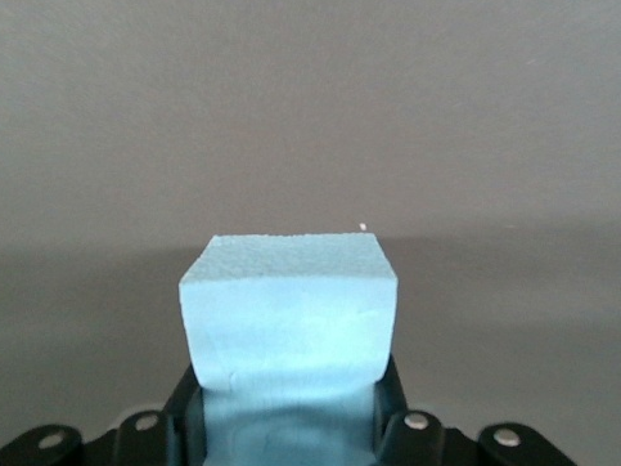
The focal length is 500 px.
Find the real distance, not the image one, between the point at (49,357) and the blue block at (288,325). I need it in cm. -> The 3D distance between the point at (49,357) and the blue block at (288,325) comes to 18.7 cm.
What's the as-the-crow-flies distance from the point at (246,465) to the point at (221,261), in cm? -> The vector from the point at (246,465) to the point at (221,261) has a length of 5.8 cm.
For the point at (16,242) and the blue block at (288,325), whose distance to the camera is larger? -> Between the blue block at (288,325) and the point at (16,242), the one that lies farther from the camera is the point at (16,242).
